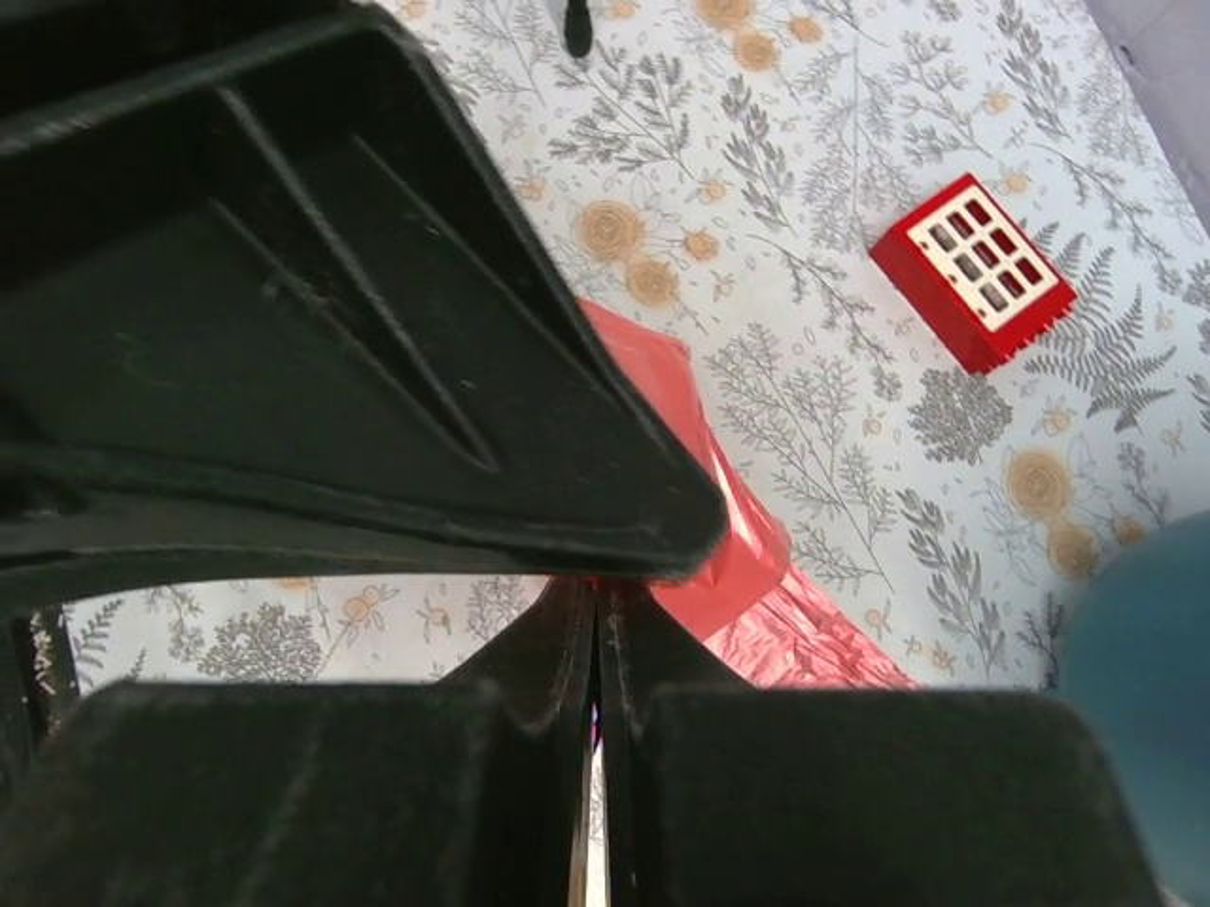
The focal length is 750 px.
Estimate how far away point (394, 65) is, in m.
0.087
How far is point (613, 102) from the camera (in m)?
0.457
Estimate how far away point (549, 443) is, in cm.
9.4
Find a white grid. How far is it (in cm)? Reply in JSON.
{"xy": [955, 237], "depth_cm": 41.6}
